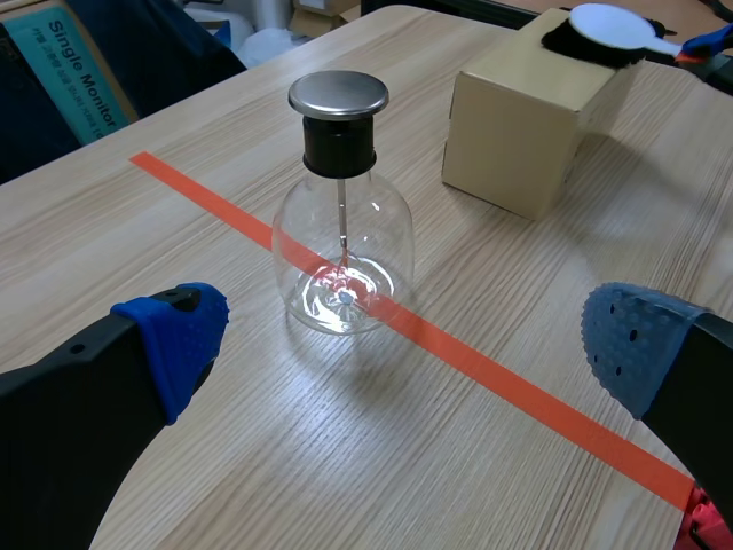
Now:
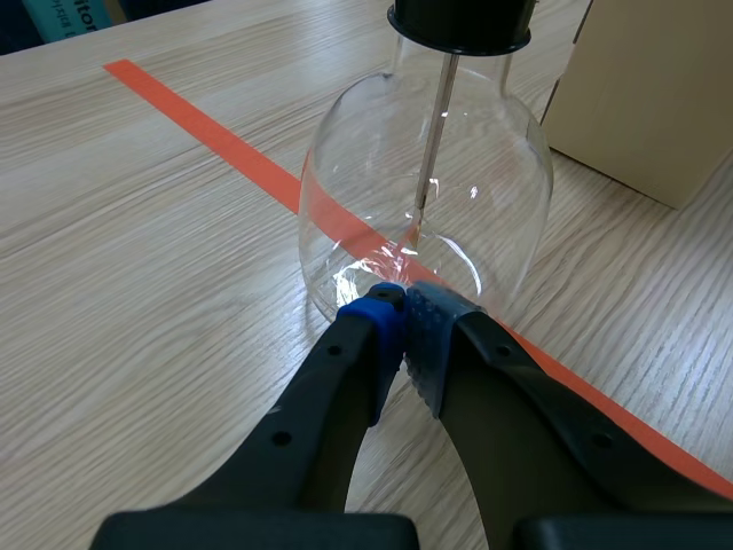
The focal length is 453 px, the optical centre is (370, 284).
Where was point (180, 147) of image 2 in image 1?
[193, 215]
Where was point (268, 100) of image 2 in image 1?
[250, 172]
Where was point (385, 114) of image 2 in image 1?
[309, 205]
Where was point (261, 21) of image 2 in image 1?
[239, 106]
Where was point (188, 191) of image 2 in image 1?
[203, 247]
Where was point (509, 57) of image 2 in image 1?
[366, 173]
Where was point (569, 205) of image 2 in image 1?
[461, 227]
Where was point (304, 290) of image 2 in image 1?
[283, 304]
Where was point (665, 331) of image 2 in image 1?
[515, 304]
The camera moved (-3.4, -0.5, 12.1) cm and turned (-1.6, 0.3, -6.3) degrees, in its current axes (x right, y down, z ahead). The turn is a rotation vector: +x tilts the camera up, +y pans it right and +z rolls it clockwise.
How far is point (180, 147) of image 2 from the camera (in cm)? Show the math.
In image 1: (193, 215)
Lens distortion: small
With the camera's turn undone = (193, 215) rotated by (1.6, -0.3, 6.3) degrees = (199, 183)
Disparity in y = 183 - 147 = 36 px
Pixels from centre = 183 - 284 = -101 px
Depth = (focal length * move down - pixels from centre * move ahead) / disparity = (453 * (-0.5) - (-101) * 12.1) / 36 = (-226.5 - (-1222.1)) / 36 = 995.6 / 36 = 27.7 cm
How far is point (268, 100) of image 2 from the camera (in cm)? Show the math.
In image 1: (250, 172)
Lens distortion: small
With the camera's turn undone = (250, 172) rotated by (1.6, -0.3, 6.3) degrees = (260, 146)
Disparity in y = 146 - 100 = 46 px
Pixels from centre = 146 - 284 = -138 px
Depth = (focal length * move down - pixels from centre * move ahead) / disparity = (453 * (-0.5) - (-138) * 12.1) / 46 = (-226.5 - (-1669.8)) / 46 = 1443.3 / 46 = 31.4 cm
